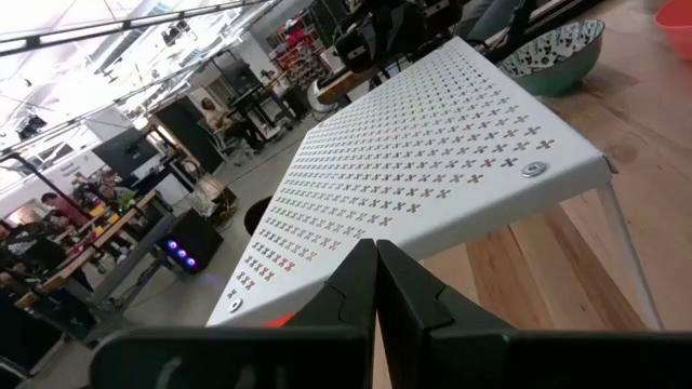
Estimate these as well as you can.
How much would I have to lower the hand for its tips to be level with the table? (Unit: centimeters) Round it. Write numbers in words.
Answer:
Sixteen centimetres
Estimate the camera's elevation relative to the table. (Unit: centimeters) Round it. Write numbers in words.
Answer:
Twenty-three centimetres
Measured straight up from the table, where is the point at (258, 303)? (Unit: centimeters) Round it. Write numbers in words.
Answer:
Thirteen centimetres
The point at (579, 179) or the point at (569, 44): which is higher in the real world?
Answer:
The point at (579, 179)
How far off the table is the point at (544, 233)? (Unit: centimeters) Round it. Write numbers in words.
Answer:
Zero centimetres
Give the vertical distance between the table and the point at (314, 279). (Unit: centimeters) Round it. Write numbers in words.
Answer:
Fourteen centimetres
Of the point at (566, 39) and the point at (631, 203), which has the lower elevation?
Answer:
The point at (631, 203)
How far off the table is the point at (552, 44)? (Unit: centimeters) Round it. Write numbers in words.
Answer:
Four centimetres
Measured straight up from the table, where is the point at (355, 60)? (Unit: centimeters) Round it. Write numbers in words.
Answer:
Fifteen centimetres
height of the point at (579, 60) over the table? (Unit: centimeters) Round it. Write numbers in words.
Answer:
Four centimetres
